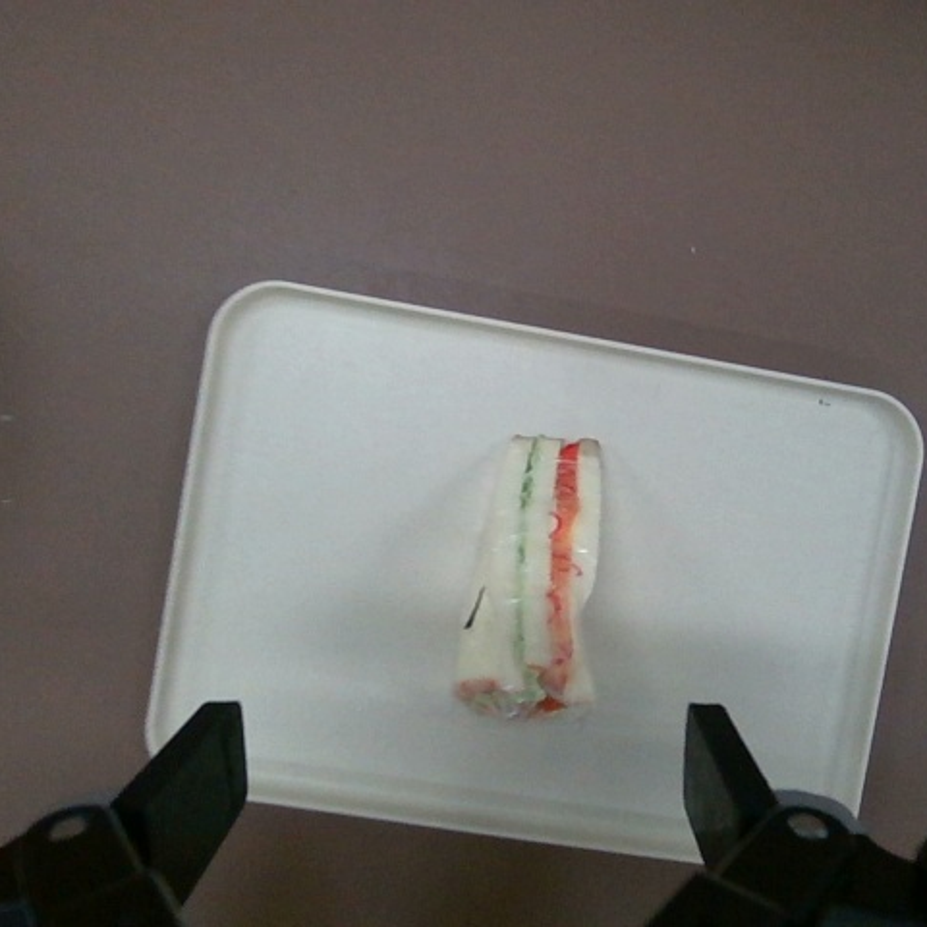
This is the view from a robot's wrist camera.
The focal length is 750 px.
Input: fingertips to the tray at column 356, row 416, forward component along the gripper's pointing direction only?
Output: 23.2 centimeters.
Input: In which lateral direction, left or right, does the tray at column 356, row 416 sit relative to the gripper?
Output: Left.
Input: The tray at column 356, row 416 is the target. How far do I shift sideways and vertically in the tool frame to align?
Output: Left: 7.4 centimeters and up: 4.4 centimeters.
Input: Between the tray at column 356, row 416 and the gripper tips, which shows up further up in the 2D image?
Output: The tray at column 356, row 416.
